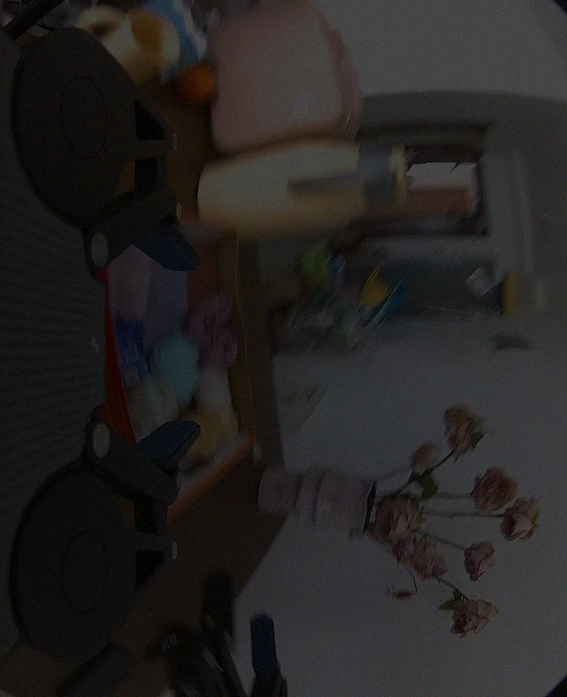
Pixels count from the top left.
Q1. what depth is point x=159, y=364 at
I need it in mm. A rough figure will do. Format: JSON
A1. {"result_mm": 380}

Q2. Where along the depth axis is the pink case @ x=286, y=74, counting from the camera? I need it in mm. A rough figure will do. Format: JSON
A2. {"result_mm": 371}

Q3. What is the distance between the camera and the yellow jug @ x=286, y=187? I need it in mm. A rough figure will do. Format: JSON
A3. {"result_mm": 400}

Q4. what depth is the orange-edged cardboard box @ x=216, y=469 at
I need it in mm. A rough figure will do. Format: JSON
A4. {"result_mm": 416}

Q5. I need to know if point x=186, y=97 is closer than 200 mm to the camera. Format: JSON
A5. {"result": false}

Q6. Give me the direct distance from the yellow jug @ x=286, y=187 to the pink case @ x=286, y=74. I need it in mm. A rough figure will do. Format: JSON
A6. {"result_mm": 208}

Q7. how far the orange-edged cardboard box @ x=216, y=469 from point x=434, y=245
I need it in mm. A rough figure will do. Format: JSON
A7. {"result_mm": 4422}

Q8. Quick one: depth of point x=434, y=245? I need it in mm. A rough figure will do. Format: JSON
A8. {"result_mm": 3905}

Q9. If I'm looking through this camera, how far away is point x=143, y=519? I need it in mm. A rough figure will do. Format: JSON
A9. {"result_mm": 83}

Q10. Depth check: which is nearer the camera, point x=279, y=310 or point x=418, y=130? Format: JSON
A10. {"result": "point x=279, y=310"}

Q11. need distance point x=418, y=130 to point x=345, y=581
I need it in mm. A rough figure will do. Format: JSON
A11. {"result_mm": 3903}

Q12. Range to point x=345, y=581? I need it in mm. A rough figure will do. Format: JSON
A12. {"result_mm": 595}

